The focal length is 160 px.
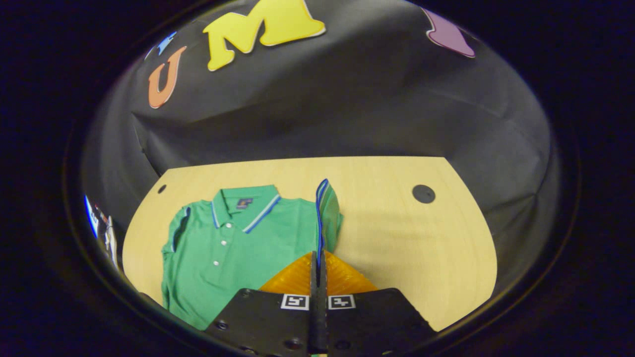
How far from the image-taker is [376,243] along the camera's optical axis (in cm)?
21.1

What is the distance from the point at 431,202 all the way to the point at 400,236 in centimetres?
11.1

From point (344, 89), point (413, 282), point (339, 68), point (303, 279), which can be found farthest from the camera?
point (344, 89)

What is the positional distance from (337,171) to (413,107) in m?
0.25

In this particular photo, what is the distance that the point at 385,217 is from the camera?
0.805 feet

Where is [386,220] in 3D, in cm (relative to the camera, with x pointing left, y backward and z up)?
(-11.3, -24.0, -7.2)

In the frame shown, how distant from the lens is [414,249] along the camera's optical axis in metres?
0.19

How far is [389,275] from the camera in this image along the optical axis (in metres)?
0.17

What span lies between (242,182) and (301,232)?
22.4 cm

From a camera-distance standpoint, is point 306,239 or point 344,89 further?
point 344,89

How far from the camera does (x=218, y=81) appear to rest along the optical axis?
279 millimetres

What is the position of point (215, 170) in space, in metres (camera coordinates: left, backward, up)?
(0.328, -0.430, 0.044)

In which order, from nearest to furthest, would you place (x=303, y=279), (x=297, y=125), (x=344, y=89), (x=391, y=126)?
(x=303, y=279)
(x=344, y=89)
(x=391, y=126)
(x=297, y=125)

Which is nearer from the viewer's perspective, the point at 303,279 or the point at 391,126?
the point at 303,279

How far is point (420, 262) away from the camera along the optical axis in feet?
0.56

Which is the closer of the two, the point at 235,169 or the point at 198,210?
the point at 198,210

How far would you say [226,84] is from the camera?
289 millimetres

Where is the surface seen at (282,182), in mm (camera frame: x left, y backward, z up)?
(81, -348, 1)

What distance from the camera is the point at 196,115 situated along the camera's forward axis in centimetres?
36.4

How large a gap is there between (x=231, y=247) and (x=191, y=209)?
0.608ft

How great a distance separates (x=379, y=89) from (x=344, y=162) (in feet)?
0.71

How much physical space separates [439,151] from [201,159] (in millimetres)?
851

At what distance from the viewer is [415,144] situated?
355 mm
